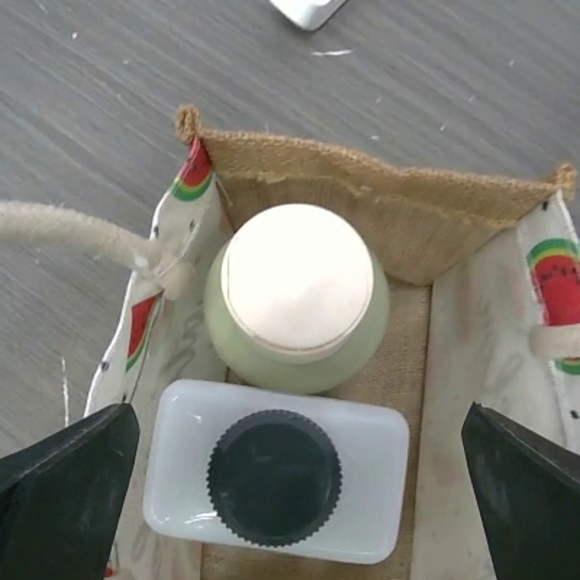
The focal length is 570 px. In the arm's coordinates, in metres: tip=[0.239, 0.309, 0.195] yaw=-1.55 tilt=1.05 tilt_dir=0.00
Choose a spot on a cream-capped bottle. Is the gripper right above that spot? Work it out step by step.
Cream-capped bottle: pixel (296, 289)
Where the gripper would land: (298, 418)
Gap right in the picture ≈ -0.001 m
Gap up in the picture ≈ 0.040 m
Picture right, in the arm's axes = (cos(yaw), sin(yaw)) = (cos(-1.55), sin(-1.55)) = (0.021, -1.000)
Picture up, in the arm's axes = (-sin(yaw), cos(yaw)) = (1.000, 0.021)
Move = gap right × picture right + gap up × picture up = -0.001 × (0.021, -1.000) + 0.040 × (1.000, 0.021) = (0.040, 0.002) m
Target = tip + move = (0.239, 0.309) + (0.040, 0.002) = (0.279, 0.311) m
Distance to move = √(0.040² + 0.002²) = 0.040 m
Lined up (within 0.02 m)? 0.040 ≥ 0.02, so no
